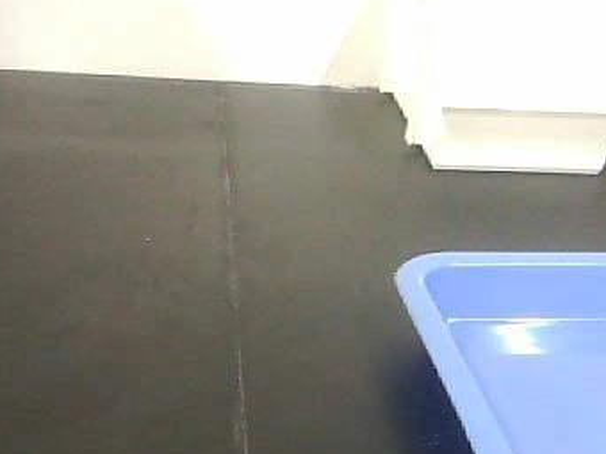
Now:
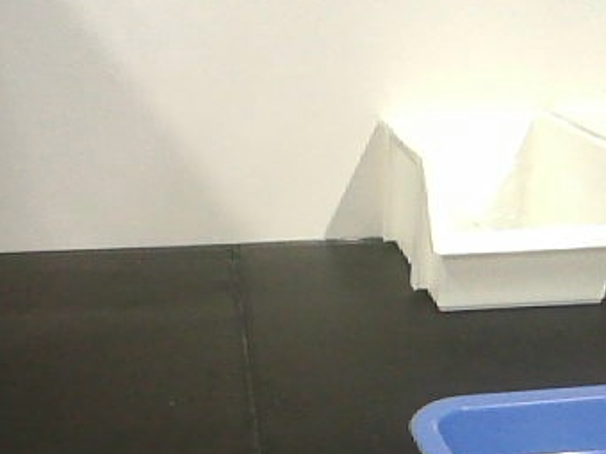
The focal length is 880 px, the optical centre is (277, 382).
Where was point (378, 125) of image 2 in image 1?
out of view
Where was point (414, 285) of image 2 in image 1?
[408, 140]
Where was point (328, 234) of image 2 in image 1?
[322, 79]
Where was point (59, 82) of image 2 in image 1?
out of view
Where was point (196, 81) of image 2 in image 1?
out of view
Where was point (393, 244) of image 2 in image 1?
[389, 96]
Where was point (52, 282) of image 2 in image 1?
[25, 103]
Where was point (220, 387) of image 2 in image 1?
[199, 226]
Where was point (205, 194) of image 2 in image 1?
[194, 23]
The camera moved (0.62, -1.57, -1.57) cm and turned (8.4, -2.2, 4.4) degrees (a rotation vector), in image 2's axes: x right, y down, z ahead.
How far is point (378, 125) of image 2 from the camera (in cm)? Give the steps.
Same point in image 1: out of view, so can't triangulate
Depth ~ 82.5 cm
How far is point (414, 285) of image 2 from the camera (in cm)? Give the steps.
Same point in image 1: (408, 140)
Lens distortion: small
Without the rotation = (408, 140) rotated by (-8.4, 2.2, -4.4) degrees = (425, 263)
Parallax in y = 263 - 285 = -22 px
Pixels from centre = 263 - 382 = -119 px
Depth = (focal length * move down - pixels from centre * move ahead) / parallax = (880 * (-1.57) - (-119) * (-1.57)) / (-22) = (-1381.6 - 186.83) / (-22) = -1568.43 / (-22) = 71.3 cm
